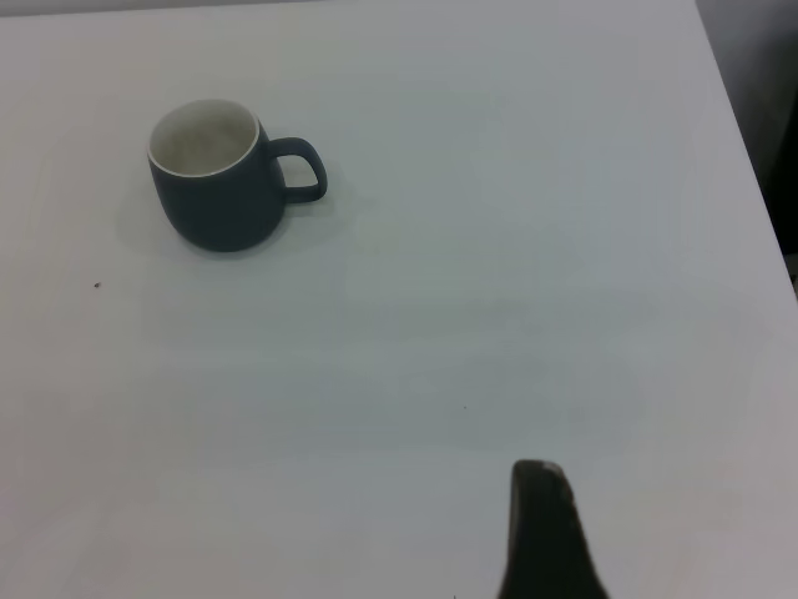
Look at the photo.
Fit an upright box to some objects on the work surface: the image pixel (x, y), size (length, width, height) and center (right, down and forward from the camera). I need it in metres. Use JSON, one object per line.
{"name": "dark gray mug", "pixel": [218, 179], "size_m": [0.113, 0.080, 0.091], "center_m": [-0.119, -0.087, 0.568]}

